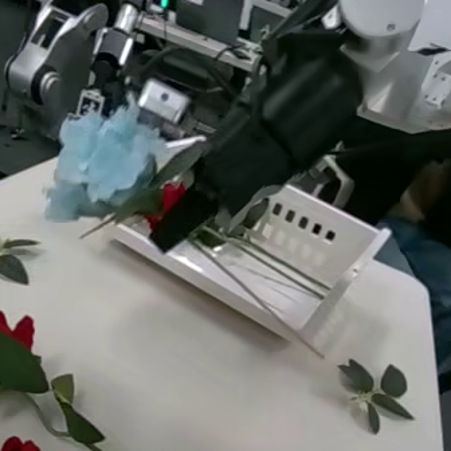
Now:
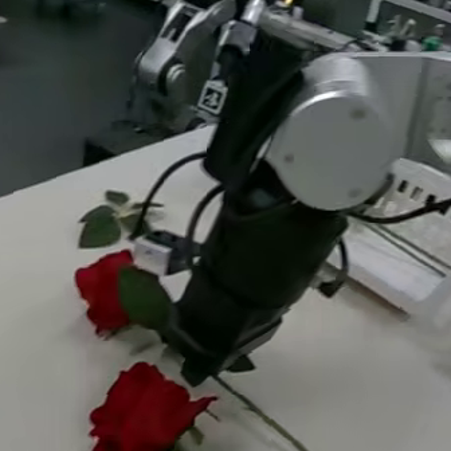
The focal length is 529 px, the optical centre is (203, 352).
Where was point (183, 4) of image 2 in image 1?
[52, 9]
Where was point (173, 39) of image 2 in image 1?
[44, 46]
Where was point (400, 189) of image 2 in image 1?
[275, 212]
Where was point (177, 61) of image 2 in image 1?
[50, 68]
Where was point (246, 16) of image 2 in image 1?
[119, 24]
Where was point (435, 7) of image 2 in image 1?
hidden
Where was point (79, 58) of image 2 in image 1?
out of view
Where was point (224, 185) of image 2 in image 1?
moved
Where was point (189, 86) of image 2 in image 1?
[65, 94]
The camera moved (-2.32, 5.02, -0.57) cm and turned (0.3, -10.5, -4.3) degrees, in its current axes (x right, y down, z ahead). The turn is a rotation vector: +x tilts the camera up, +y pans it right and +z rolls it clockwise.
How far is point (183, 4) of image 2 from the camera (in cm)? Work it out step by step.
Match in image 1: (52, 9)
Lens distortion: too large to triangulate
Depth ≈ 201.0 cm
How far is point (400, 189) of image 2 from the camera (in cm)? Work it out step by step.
Match in image 1: (275, 212)
Lens distortion: small
With the camera's turn undone = (275, 212) rotated by (-0.3, 10.5, 4.3) degrees = (388, 219)
Shift in y = 219 - 189 = 30 px
Pixels from centre = 219 - 352 = -133 px
Depth = (focal length × move down - pixels from centre × move ahead) / shift = (529 × 5.02 - (-133) × (-0.57)) / 30 = (2655.58 - 75.81) / 30 = 2579.77 / 30 = 86.0 cm
